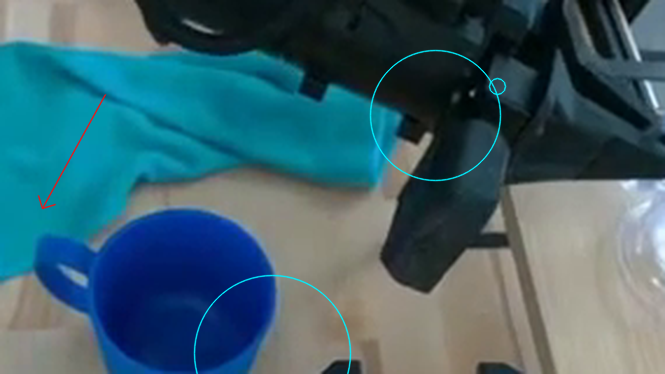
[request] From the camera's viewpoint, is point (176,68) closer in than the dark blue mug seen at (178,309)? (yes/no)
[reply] no
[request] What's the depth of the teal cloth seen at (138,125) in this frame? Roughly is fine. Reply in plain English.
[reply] I'd say 482mm.
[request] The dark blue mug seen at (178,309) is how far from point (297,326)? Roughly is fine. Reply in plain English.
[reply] Somewhere around 72mm.
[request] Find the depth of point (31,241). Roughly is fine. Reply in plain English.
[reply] Approximately 438mm.
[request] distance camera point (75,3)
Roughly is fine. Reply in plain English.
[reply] The depth is 542mm.
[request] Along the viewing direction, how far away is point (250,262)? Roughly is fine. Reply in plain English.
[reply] Somewhere near 379mm.
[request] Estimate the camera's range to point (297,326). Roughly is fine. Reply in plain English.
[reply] It's about 453mm away.
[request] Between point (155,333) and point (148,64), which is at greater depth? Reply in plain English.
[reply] Farther: point (148,64)
